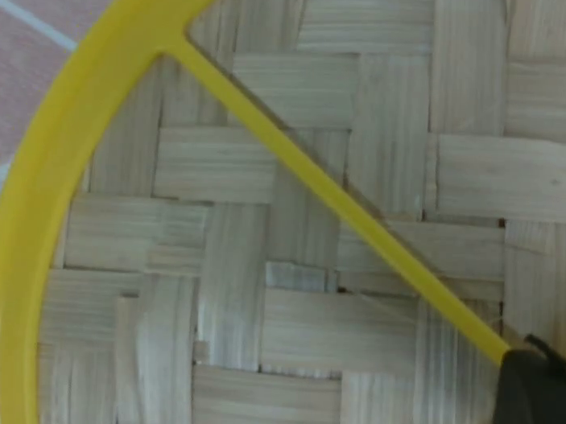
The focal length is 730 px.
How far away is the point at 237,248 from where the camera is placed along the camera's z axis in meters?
0.135

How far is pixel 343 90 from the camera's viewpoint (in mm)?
137

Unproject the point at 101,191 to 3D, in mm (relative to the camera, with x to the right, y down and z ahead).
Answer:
(-35, -4, 141)

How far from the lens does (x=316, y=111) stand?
0.448 feet

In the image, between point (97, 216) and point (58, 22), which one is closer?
point (97, 216)

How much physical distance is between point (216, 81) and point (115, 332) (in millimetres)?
51

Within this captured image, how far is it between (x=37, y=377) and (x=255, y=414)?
43 mm

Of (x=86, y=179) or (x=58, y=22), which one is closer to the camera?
(x=86, y=179)

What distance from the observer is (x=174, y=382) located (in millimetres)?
134

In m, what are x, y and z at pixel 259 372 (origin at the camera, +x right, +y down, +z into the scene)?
(-0.004, 0.029, 0.132)

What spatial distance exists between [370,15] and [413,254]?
4.6 centimetres

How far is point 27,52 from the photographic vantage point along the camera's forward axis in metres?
0.195

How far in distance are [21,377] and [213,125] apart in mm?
60

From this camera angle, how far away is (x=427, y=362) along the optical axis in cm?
12.8

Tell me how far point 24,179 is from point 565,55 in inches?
4.07

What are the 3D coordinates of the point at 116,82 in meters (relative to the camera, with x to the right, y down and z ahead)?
(-0.032, -0.025, 0.141)

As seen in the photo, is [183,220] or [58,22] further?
[58,22]

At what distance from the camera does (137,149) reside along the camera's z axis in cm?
14.1

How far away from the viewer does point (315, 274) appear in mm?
132

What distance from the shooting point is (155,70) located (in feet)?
0.466
